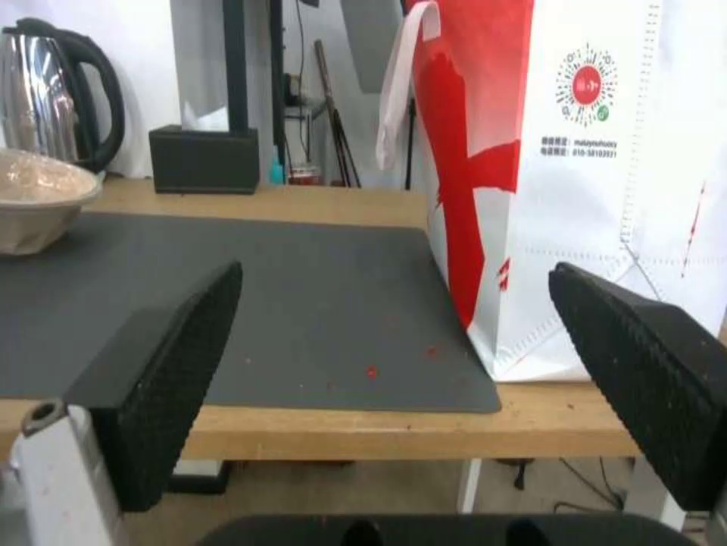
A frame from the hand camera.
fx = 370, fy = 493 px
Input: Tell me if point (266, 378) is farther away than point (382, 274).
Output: No
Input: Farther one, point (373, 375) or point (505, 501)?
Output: Point (505, 501)
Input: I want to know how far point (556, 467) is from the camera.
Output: Approximately 132.9 centimetres
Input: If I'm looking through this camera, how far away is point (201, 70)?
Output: Approximately 90.9 centimetres
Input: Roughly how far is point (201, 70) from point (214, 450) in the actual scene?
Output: Approximately 84.9 centimetres
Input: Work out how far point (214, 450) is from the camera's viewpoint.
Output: Approximately 27.1 centimetres
